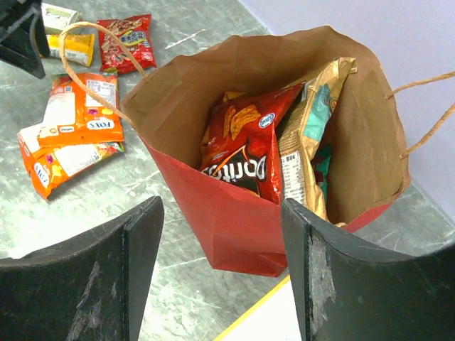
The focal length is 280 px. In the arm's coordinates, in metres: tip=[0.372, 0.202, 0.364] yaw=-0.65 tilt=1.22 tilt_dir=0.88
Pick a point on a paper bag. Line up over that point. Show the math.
Paper bag: pixel (234, 224)
Where the gripper would land: (214, 236)
Error right in the picture ≈ 0.021 m
Error up in the picture ≈ 0.010 m
Picture right, in the arm's axes = (cos(yaw), sin(yaw)) = (cos(-0.65), sin(-0.65)) = (0.796, -0.605)
Picture up, in the arm's axes = (-sin(yaw), cos(yaw)) = (0.605, 0.796)
Move = error right × picture right + error up × picture up = 0.021 × (0.796, -0.605) + 0.010 × (0.605, 0.796) = (0.023, -0.005) m
New position = tip + move = (0.372, 0.202) + (0.023, -0.005) = (0.395, 0.197) m
Distance to move = √(0.023² + (-0.005)²) = 0.024 m
Lined up before the move (within 0.02 m)? 0.024 ≥ 0.02, so no
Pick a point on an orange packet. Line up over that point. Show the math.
Orange packet: pixel (76, 120)
Where the gripper would land: (214, 236)
Error right in the picture ≈ -0.237 m
Error up in the picture ≈ 0.201 m
Picture right, in the arm's axes = (cos(yaw), sin(yaw)) = (cos(-0.65), sin(-0.65)) = (0.796, -0.605)
Picture up, in the arm's axes = (-sin(yaw), cos(yaw)) = (0.605, 0.796)
Move = error right × picture right + error up × picture up = -0.237 × (0.796, -0.605) + 0.201 × (0.605, 0.796) = (-0.067, 0.303) m
New position = tip + move = (0.372, 0.202) + (-0.067, 0.303) = (0.305, 0.505) m
Distance to move = √((-0.067)² + 0.303²) = 0.310 m
Lined up before the move (within 0.02 m)? 0.310 ≥ 0.02, so no
